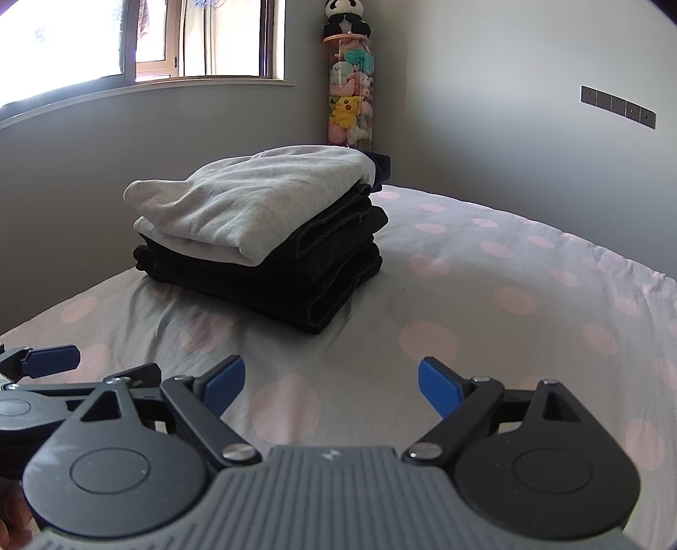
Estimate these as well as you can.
Quick one: depth of the spot at column 562, row 168 in meters? 1.180
What depth does the camera see the spot at column 396, row 121 at in meters? 1.673
How far off is the spot at column 334, row 435 from whoever took this picture in meters? 0.247
Estimate the camera's range to the spot at column 218, row 210. Answer in meters. 0.306
What is the direct line distance between the spot at column 334, row 435 and the spot at column 364, row 426 in meters? 0.028
the spot at column 364, row 426 vs the spot at column 301, row 218, which is further away spot at column 301, row 218
I'd like the distance from the camera to the spot at column 414, row 346. Answer in meters. 0.343
